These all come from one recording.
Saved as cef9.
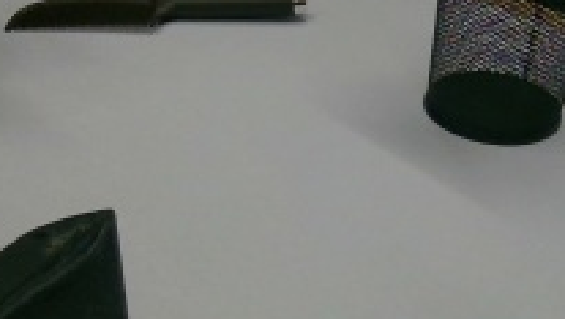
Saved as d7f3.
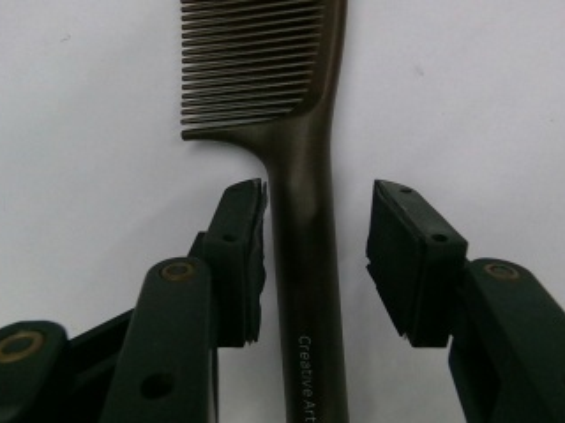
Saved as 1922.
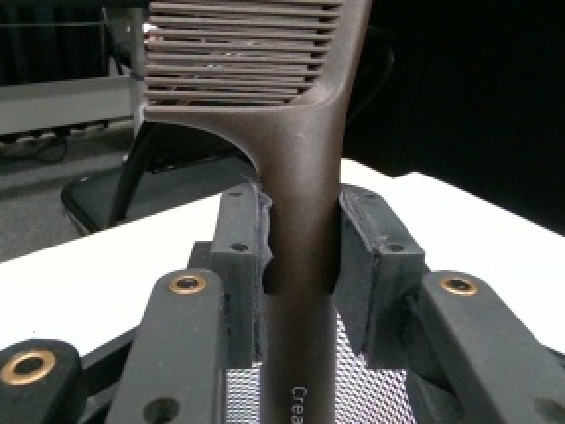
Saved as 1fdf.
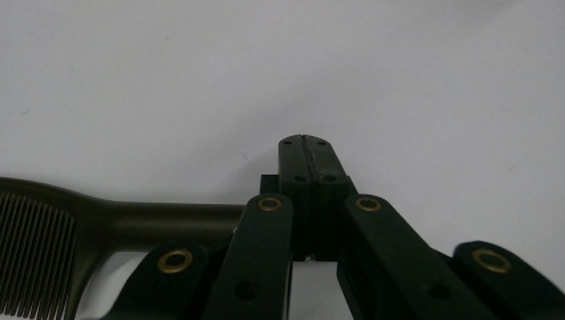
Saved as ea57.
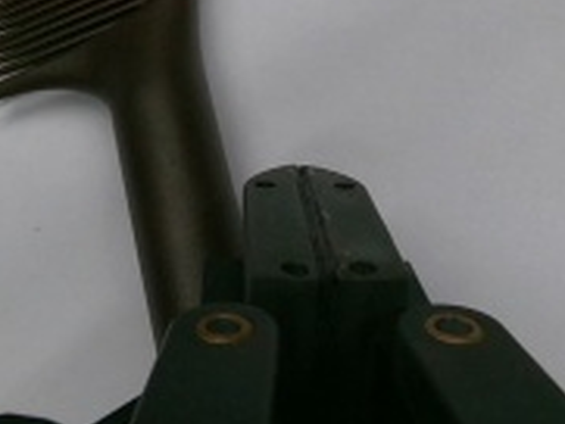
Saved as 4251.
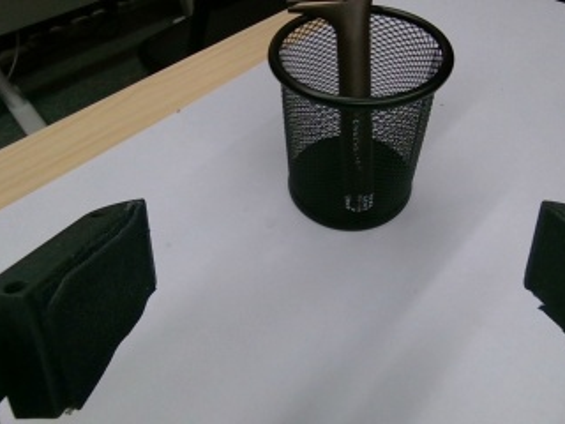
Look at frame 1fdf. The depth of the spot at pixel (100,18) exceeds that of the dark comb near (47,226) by 2.2 in.
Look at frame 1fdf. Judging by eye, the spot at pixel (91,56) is 5.9 in from the camera.
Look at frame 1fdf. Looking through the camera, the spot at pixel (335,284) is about 4.3 in away.
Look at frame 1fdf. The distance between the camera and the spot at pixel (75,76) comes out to 5.8 in.
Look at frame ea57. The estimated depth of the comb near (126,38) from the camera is 5.1 in.
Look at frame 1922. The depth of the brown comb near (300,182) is 3.9 in.
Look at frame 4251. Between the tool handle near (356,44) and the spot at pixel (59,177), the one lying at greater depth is the spot at pixel (59,177).
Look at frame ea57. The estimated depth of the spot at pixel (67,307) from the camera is 5.0 in.
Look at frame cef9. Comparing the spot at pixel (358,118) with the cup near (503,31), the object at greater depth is the spot at pixel (358,118).
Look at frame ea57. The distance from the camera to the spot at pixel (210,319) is 2.9 in.
